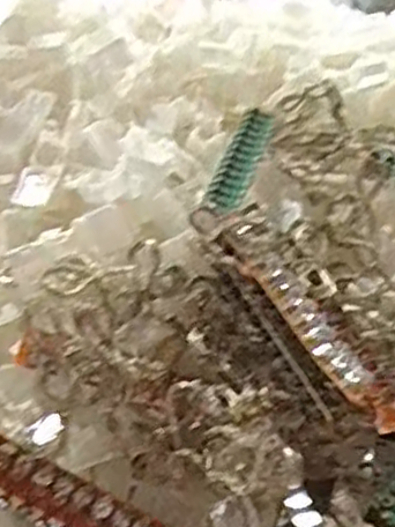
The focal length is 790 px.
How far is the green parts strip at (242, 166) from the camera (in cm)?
47.6
